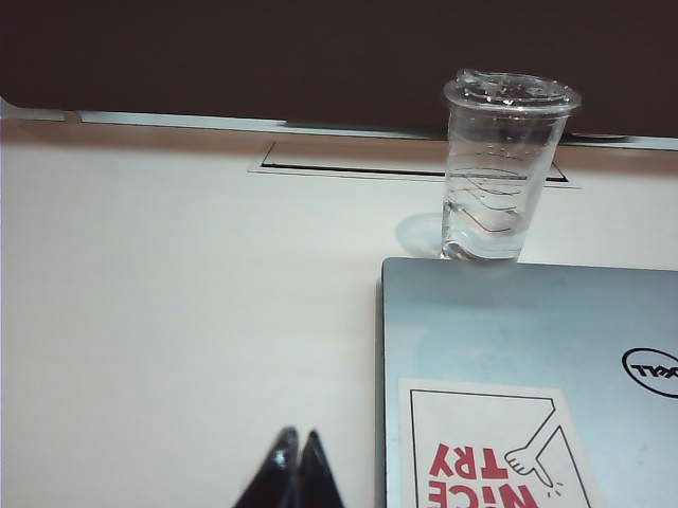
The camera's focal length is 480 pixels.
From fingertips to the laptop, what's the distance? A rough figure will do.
About 27 cm.
